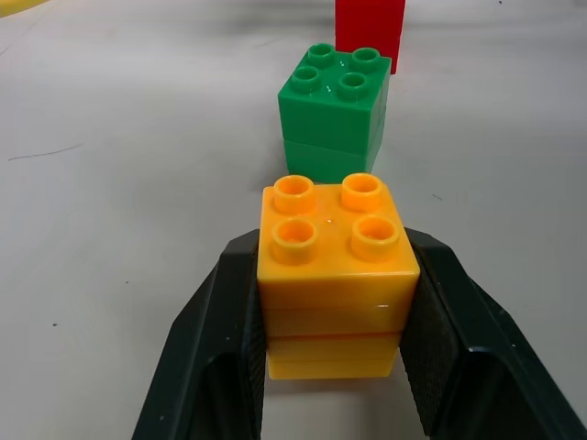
**Question:** From this vantage point, how far off is pixel 435,391, in meters?
**Answer:** Depth: 0.063m.

**Question:** What depth would a depth sensor at the camera report for pixel 258,284, in meters?
**Answer:** Roughly 0.068m.

**Question:** How far off is pixel 381,93 from whoever took this picture, in meters?
**Answer:** The depth is 0.126m.

**Question:** Quick one: depth of pixel 440,248, in meters?
**Answer:** Roughly 0.073m from the viewpoint.

**Question:** How far does the camera sit from pixel 376,381, in meters?
**Answer:** 0.086m from the camera.

**Question:** Please compute the straight-line distance between pixel 281,107 and pixel 376,381. I need it in meters.
**Answer:** Straight line: 0.088m.

**Question:** So is pixel 162,268 further from the camera than 0.093m, would you say?
**Answer:** yes

**Question:** dist pixel 258,284 to pixel 435,391, in meters?
**Answer:** It's about 0.037m.

